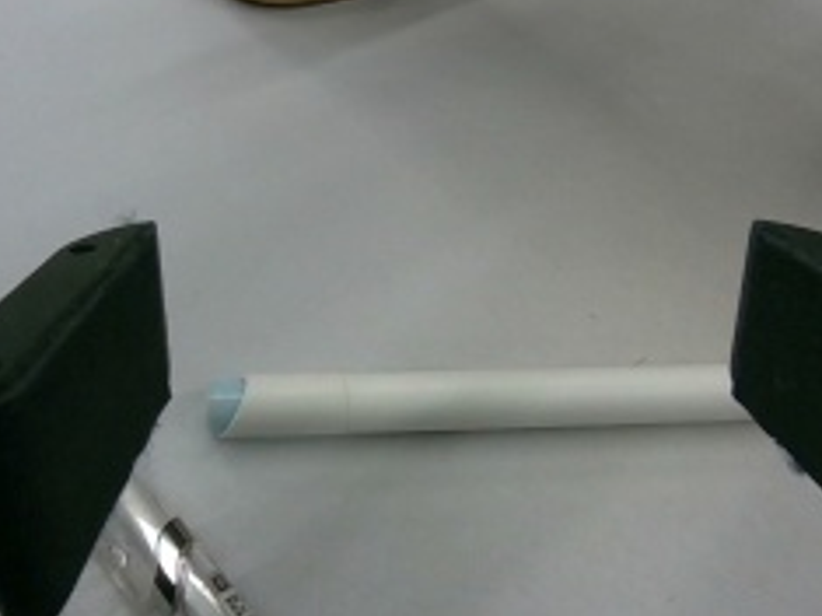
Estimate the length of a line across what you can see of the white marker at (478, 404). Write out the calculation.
True span ~ 1.2 cm
Opposite edges: (477, 373), (479, 429)
Span in pixels = sqrt((479 - 477)**2 + (429 - 373)**2) = 56 px
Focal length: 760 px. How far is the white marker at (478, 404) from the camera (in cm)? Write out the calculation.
Depth = focal length * true span / span in pixels = 760 * 1.2 / 56 = 16.3 cm
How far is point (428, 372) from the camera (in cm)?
16.6
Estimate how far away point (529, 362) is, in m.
0.18
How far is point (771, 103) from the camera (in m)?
0.26
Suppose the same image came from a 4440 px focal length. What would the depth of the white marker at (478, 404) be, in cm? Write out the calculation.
Depth = focal length * true span / span in pixels = 4440 * 1.2 / 56 = 95.1 cm
